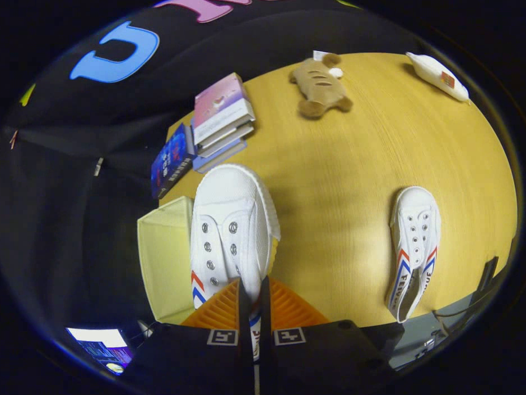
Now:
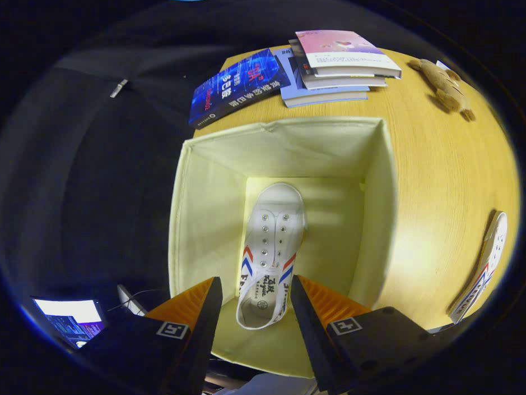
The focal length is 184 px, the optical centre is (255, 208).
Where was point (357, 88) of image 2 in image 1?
[233, 143]
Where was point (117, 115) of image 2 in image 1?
[105, 191]
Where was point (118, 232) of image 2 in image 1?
[131, 281]
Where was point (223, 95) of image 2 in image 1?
[164, 174]
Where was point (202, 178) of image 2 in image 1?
[153, 236]
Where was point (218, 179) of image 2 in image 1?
[164, 234]
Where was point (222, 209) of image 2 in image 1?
[171, 250]
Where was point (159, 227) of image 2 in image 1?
hidden
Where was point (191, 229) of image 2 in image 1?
[153, 261]
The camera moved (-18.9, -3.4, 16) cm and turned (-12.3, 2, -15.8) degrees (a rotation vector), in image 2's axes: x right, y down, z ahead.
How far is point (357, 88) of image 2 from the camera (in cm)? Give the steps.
In image 1: (233, 143)
Lens distortion: too large to triangulate
Depth ≈ 22.1 cm
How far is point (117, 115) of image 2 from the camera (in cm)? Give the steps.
In image 1: (105, 191)
Lens distortion: too large to triangulate
Depth ≈ 52.3 cm
